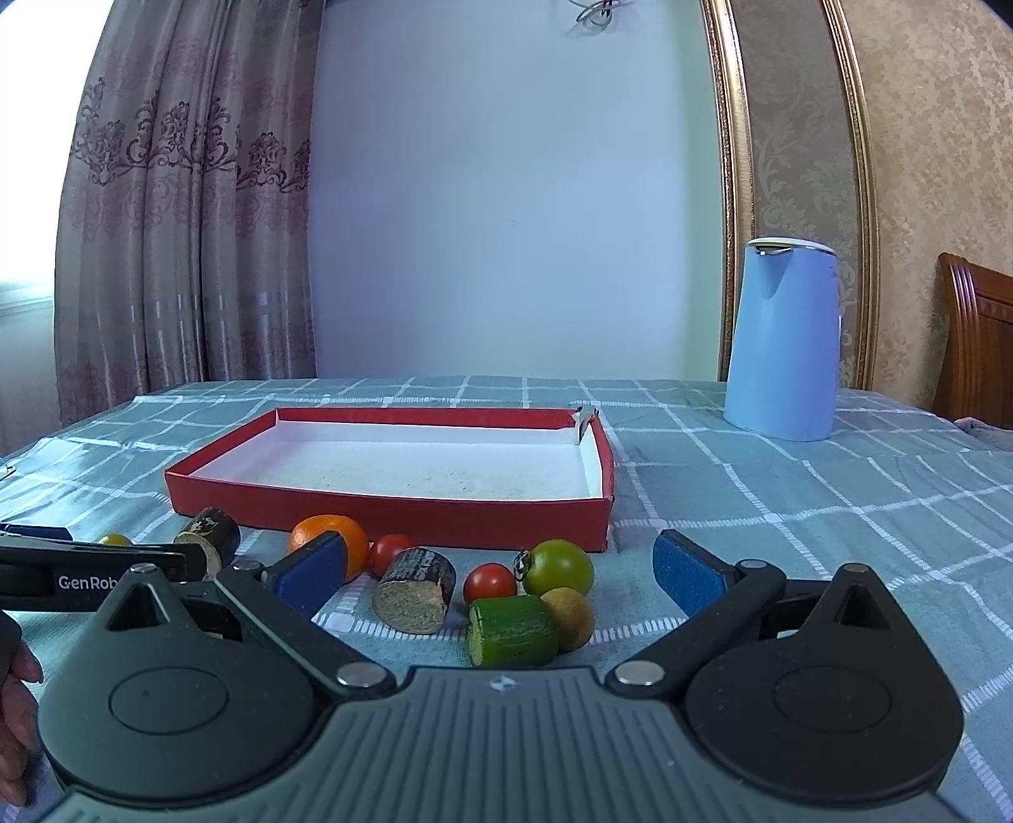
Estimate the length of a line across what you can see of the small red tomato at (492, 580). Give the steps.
Real size ~ 2.4 cm
Endpoints: (463, 586), (514, 577)
Apparent size = sqrt((514 - 463)**2 + (586 - 577)**2) = 52 px
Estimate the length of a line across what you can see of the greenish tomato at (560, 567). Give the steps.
Real size ~ 3.9 cm
Endpoints: (513, 567), (593, 567)
Apparent size = 593 - 513 = 80 px
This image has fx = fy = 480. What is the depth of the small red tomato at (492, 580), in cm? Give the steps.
Distance = focal length * real size / apparent size = 480 * 2.4 / 52 = 22.2 cm
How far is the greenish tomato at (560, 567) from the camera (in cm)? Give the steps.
Distance = focal length * real size / apparent size = 480 * 3.9 / 80 = 23.4 cm
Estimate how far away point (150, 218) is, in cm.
76.9
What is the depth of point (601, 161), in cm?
105.5
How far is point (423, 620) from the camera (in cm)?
19.5
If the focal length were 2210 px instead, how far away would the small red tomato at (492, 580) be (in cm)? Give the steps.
Distance = focal length * real size / apparent size = 2210 * 2.4 / 52 = 102.0 cm
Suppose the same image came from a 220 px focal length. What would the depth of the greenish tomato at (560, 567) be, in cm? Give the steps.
Distance = focal length * real size / apparent size = 220 * 3.9 / 80 = 10.7 cm
